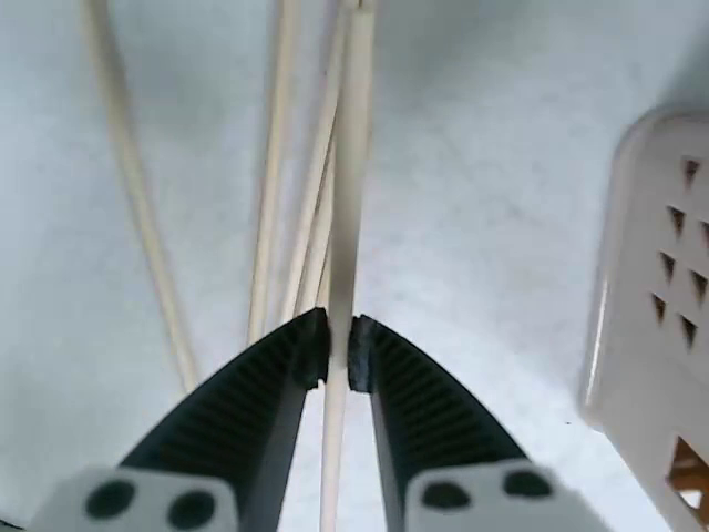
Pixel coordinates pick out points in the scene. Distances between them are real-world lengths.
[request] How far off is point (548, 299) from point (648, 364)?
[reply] 4.2 cm
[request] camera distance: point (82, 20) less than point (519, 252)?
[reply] yes
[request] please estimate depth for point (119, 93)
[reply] 16.4 cm
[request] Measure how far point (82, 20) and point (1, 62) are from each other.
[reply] 3.1 cm
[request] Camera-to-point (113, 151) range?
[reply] 17.1 cm
